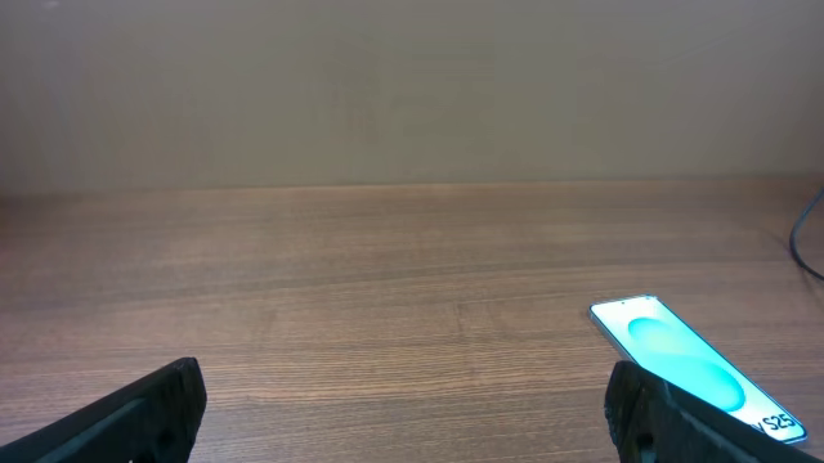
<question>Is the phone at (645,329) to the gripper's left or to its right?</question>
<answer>right</answer>
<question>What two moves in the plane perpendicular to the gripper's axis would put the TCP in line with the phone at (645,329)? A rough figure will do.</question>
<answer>Shift 193 mm to the right and 151 mm down.</answer>
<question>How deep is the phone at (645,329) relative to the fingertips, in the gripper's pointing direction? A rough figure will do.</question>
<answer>Roughly 203 mm ahead of the tips.</answer>
